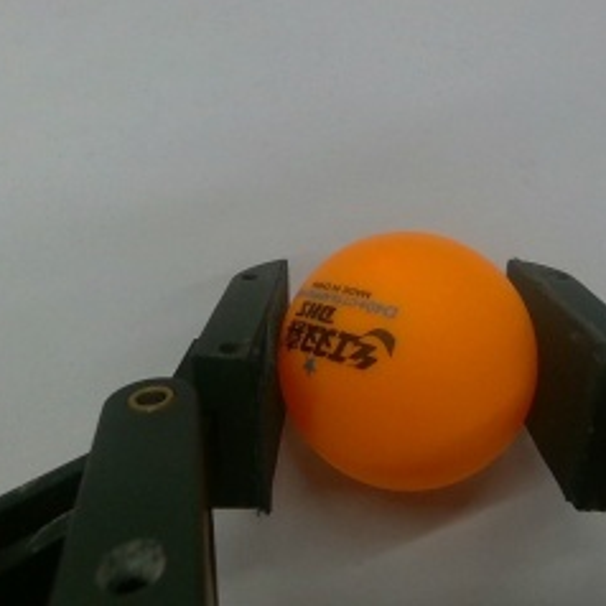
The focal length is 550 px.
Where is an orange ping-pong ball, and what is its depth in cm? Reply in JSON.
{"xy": [408, 365], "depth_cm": 6.3}
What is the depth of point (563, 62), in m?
0.15
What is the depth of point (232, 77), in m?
0.15
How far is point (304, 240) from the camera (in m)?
0.12
